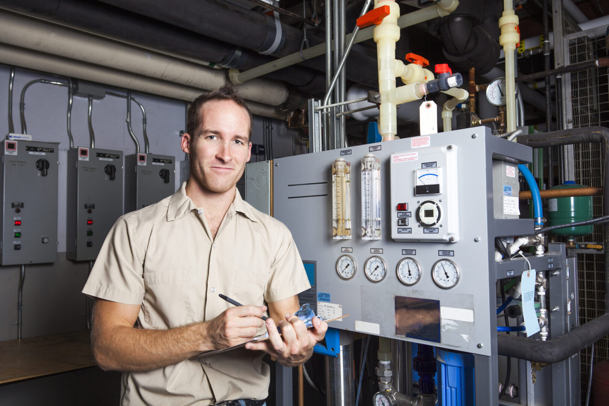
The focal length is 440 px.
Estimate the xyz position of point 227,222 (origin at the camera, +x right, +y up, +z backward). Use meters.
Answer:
(-0.25, -0.06, -1.43)

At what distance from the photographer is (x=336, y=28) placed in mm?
2182

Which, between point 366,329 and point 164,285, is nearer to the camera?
point 164,285

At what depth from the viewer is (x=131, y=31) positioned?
98.6 inches

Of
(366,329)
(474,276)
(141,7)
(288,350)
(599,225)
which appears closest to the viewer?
(288,350)

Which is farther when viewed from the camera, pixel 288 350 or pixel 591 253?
pixel 591 253

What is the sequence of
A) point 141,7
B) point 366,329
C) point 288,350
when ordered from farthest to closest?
point 141,7, point 366,329, point 288,350

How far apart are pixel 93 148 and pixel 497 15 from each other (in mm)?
3164

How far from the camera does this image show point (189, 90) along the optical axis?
3811 millimetres

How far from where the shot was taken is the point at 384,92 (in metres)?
1.77

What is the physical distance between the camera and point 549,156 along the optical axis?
3180 mm

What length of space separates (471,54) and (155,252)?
239 cm

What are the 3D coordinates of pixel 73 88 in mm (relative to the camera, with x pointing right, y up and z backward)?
(-1914, 948, -3613)

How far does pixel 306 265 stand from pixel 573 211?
180 cm

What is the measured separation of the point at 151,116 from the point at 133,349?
337 centimetres

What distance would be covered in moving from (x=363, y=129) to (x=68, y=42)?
3817 mm

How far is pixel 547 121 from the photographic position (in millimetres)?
3213

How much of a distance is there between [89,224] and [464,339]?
3.09 m

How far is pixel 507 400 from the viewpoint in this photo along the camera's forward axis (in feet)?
6.59

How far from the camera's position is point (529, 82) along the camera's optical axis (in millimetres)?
4387

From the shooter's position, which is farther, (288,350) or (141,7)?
(141,7)

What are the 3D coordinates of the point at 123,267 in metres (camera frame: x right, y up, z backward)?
(-0.52, -0.18, -1.25)

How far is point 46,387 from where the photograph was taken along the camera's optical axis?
8.80 ft
